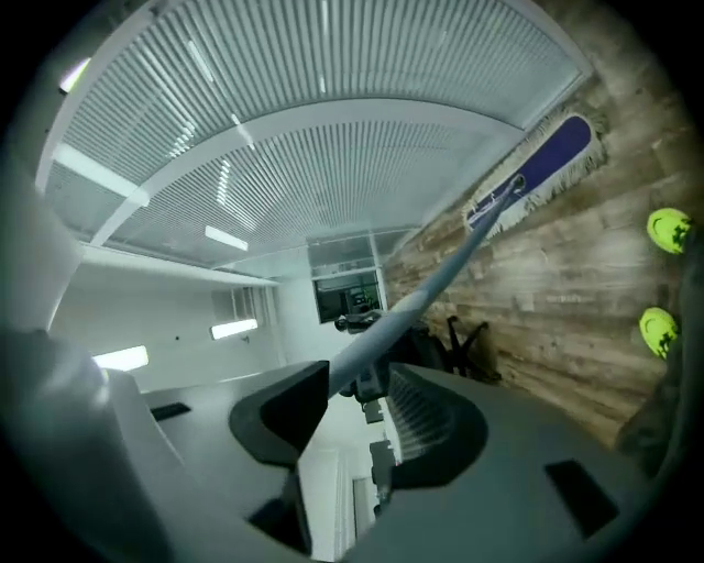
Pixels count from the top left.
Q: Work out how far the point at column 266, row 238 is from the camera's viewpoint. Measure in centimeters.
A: The point at column 266, row 238 sits about 130.8 cm away.
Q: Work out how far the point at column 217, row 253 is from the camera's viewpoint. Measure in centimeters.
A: The point at column 217, row 253 sits about 132.4 cm away.
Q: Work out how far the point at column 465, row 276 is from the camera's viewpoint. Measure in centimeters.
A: The point at column 465, row 276 sits about 121.1 cm away.
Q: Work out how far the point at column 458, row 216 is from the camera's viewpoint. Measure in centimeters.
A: The point at column 458, row 216 sits about 114.5 cm away.
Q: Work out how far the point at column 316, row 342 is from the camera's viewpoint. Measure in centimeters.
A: The point at column 316, row 342 sits about 422.0 cm away.
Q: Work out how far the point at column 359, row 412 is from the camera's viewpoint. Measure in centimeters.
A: The point at column 359, row 412 sits about 386.5 cm away.
